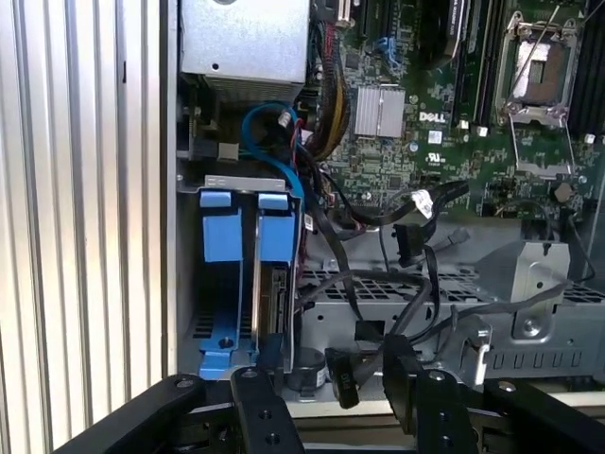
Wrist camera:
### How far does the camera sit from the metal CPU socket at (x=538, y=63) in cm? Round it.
35 cm

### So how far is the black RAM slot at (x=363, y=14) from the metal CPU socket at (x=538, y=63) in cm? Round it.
18 cm

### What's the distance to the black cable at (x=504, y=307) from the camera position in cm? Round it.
27 cm

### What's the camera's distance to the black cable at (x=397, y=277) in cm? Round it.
34 cm

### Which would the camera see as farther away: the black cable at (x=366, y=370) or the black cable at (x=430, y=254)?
the black cable at (x=430, y=254)

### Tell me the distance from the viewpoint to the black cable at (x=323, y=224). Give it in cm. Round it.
25 cm

